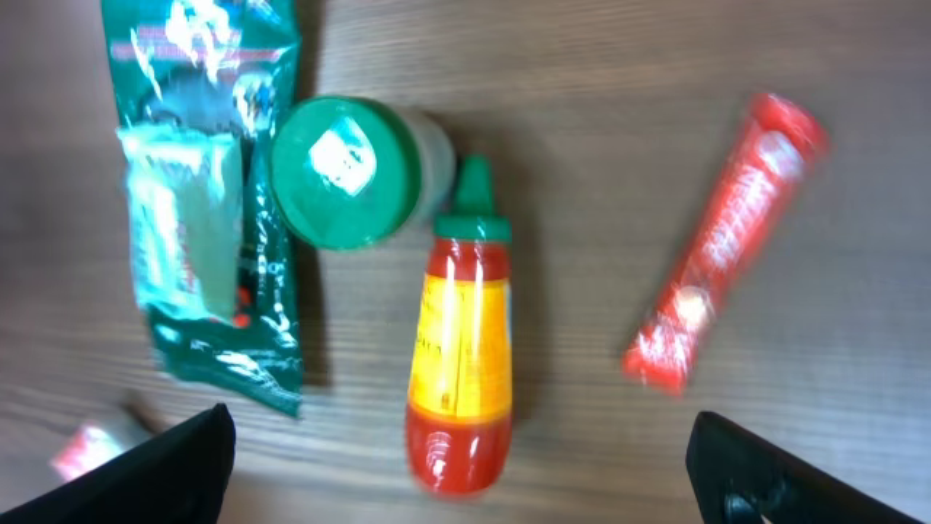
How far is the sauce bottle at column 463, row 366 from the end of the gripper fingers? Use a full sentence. Measured from the fingertips, the sauce bottle is 13.9 cm away.
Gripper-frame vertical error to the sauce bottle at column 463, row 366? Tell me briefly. You'd move 7.3 cm down.
